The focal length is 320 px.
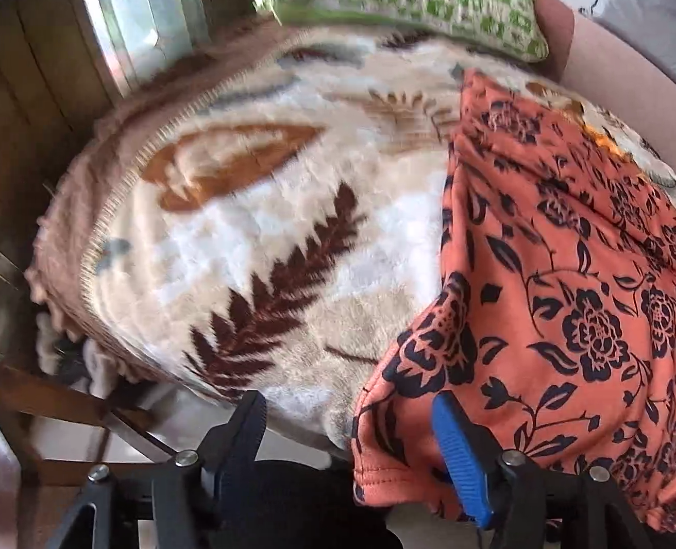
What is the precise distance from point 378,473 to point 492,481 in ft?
0.275

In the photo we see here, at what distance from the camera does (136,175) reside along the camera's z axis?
24.4 cm

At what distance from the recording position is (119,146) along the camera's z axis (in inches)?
10.62

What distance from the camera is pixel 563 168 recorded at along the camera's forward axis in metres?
0.246

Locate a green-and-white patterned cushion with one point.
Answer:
(410,1)

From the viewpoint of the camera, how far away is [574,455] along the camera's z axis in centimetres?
14.2

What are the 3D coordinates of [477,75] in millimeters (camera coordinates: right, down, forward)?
(170, -259, 316)

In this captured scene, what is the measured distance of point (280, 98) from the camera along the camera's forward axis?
0.301 m

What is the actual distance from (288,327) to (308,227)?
69mm

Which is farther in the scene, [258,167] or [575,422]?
[258,167]

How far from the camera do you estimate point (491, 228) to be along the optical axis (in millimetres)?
191

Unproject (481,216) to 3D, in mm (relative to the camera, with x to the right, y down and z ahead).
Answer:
(94, -41, 193)

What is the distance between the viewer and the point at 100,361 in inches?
16.72

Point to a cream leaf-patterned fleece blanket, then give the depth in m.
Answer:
[256, 228], 0.212 m

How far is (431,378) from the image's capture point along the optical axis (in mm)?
153

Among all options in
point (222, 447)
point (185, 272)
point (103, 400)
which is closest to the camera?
point (222, 447)

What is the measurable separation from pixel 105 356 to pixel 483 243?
22.20 inches

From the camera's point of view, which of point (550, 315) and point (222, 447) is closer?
point (222, 447)

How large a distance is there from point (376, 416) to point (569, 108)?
1.929 feet
